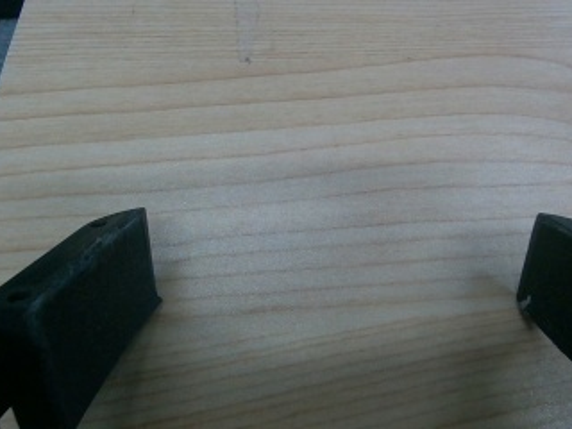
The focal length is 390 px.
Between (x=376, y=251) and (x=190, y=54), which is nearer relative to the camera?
(x=376, y=251)

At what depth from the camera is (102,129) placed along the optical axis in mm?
122

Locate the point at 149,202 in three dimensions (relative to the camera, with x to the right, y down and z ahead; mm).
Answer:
(-38, -3, 111)

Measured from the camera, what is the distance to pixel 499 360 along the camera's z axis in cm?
9.2

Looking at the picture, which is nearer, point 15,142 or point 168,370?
point 168,370

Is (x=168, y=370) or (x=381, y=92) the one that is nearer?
(x=168, y=370)

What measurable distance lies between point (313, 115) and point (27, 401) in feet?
0.327

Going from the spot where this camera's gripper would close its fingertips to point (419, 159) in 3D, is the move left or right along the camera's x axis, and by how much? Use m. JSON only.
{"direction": "right", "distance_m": 0.027}

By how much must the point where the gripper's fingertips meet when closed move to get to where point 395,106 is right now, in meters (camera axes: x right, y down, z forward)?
(0.022, -0.043, 0.011)

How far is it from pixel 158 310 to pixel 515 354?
8.9 cm

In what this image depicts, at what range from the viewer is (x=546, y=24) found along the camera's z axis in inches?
5.45

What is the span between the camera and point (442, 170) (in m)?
0.114

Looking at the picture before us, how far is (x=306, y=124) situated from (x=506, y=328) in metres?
0.080

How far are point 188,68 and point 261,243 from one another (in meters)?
0.068

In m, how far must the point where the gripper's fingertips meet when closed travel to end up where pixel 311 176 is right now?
0.020

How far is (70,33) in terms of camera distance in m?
0.139

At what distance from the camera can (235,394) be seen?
9.0 centimetres

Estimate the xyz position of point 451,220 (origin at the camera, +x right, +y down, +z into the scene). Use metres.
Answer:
(0.047, 0.002, 0.108)

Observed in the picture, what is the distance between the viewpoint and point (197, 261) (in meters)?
0.104

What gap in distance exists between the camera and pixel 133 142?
0.120 metres

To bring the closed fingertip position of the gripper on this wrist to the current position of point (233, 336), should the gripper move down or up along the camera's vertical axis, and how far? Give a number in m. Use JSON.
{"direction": "down", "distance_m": 0.022}

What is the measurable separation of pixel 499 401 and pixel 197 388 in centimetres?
7.1

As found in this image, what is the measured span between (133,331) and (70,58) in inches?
4.09

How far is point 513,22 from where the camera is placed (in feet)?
0.456

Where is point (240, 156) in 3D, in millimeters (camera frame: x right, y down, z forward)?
(-14, -17, 117)
